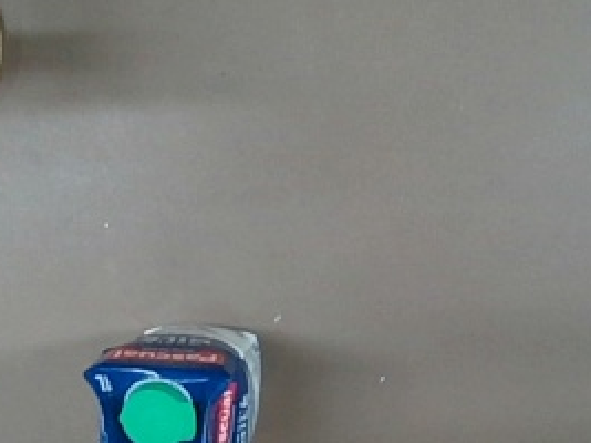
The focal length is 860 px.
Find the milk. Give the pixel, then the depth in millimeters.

(x=173, y=428), 386 millimetres

